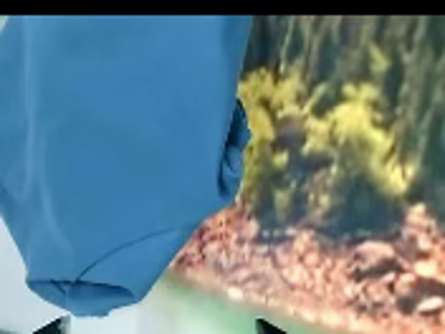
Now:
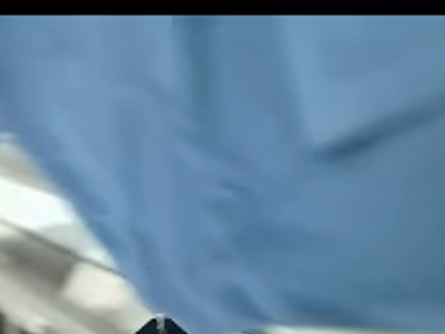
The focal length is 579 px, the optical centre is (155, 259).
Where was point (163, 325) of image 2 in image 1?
on the gripper
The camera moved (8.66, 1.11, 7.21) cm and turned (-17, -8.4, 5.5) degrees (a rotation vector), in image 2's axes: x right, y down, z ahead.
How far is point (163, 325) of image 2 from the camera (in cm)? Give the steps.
Same point in image 1: it moves with the camera, so can't triangulate
Depth by eye ≈ 19.1 cm
